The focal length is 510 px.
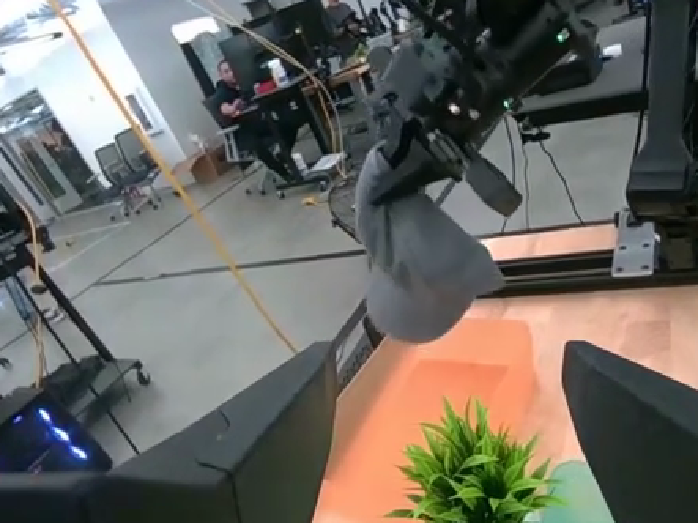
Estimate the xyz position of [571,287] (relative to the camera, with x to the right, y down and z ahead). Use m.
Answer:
(0.310, 0.036, 0.685)

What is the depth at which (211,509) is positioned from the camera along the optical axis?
0.05m

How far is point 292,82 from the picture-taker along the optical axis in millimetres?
4833

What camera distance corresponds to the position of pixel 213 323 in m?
3.24

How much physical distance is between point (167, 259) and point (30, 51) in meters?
2.82

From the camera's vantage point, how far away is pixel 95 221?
6088 mm

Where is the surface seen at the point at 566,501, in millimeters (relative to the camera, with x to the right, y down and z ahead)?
(177, 196, 397)

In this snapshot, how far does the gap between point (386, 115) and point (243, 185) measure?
586.3 centimetres

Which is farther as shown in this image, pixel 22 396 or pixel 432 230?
pixel 22 396

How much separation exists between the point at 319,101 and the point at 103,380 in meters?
3.32

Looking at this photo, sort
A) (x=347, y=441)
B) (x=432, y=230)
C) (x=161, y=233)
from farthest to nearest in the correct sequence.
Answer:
(x=161, y=233) → (x=347, y=441) → (x=432, y=230)

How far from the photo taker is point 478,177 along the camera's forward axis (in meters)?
0.37

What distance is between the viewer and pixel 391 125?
40.9 cm

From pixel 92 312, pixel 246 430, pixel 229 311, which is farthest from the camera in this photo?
pixel 92 312

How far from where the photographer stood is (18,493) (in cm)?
3.7

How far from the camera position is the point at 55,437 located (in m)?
2.15

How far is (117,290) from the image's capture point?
4.58 meters

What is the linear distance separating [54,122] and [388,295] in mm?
6364

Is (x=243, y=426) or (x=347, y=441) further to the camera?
(x=347, y=441)

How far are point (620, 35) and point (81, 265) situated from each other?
5.41 m

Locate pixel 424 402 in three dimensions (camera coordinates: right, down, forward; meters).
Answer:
(0.094, 0.173, 0.618)

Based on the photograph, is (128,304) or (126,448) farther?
(128,304)

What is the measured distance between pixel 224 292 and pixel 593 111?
2.99m
